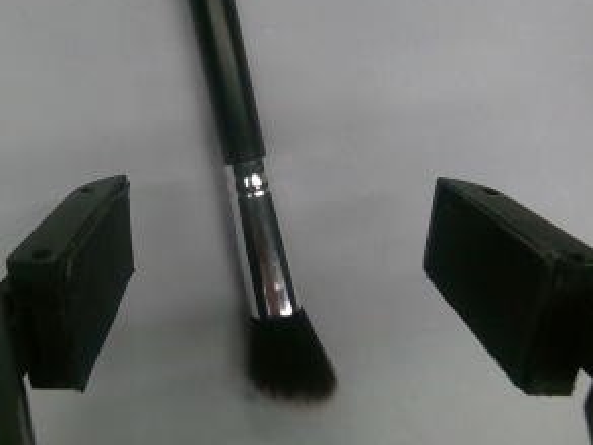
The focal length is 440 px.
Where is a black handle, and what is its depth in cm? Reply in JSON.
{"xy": [224, 59], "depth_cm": 11.7}
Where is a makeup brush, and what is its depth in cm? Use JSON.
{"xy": [291, 368], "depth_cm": 13.1}
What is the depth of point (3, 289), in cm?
6.8
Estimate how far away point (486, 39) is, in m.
0.138
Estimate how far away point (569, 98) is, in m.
0.146
